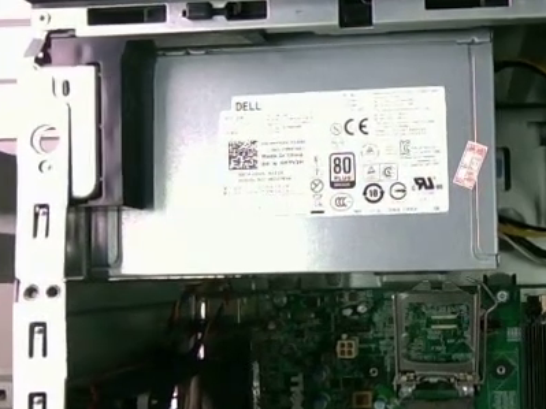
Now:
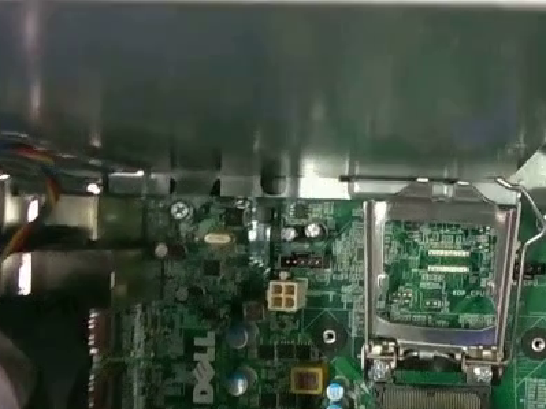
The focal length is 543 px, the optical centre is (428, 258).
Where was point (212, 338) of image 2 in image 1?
[301, 377]
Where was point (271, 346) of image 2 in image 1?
[338, 380]
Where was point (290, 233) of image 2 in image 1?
[348, 311]
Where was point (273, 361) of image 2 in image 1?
[339, 389]
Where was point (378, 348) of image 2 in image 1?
[404, 377]
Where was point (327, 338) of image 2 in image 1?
[372, 373]
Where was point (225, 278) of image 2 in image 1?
[308, 339]
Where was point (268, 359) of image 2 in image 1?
[337, 387]
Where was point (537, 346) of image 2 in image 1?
[500, 371]
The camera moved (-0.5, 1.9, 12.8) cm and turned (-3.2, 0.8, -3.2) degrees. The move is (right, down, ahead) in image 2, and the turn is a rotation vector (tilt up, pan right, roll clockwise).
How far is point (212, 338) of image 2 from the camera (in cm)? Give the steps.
Match in image 1: (301, 377)
Lens distortion: small
Corrected for the turn = (301, 377) rotated by (3.2, -0.8, 3.2) degrees = (289, 339)
Disparity in x = 289 − 212 = 77 px
Pixels from centre = 289 − 428 = -139 px
Depth = (focal length × move right − pixels from centre × move ahead) / disparity = (543 × (-0.5) − (-139) × 12.8) / 77 = (-271.5 − (-1779.2)) / 77 = 1507.7 / 77 = 19.6 cm
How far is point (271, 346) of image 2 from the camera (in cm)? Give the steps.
Match in image 1: (338, 380)
Lens distortion: small
Corrected for the turn = (338, 380) rotated by (3.2, -0.8, 3.2) degrees = (325, 343)
Disparity in x = 325 − 271 = 54 px
Pixels from centre = 325 − 428 = -103 px
Depth = (focal length × move right − pixels from centre × move ahead) / disparity = (543 × (-0.5) − (-103) × 12.8) / 54 = (-271.5 − (-1318.4)) / 54 = 1046.9 / 54 = 19.4 cm
